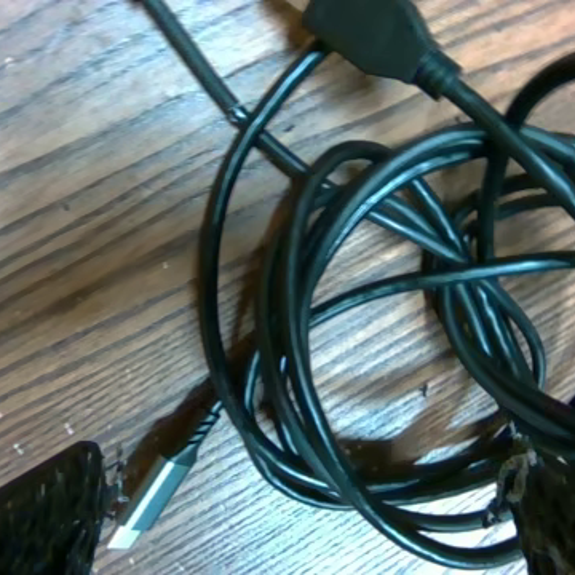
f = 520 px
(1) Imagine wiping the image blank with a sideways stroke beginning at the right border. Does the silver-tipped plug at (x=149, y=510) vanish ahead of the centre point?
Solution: no
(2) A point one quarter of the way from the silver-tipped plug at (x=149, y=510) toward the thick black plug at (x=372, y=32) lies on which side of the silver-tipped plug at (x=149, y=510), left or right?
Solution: right
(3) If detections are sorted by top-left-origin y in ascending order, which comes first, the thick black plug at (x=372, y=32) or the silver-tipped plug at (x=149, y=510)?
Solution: the thick black plug
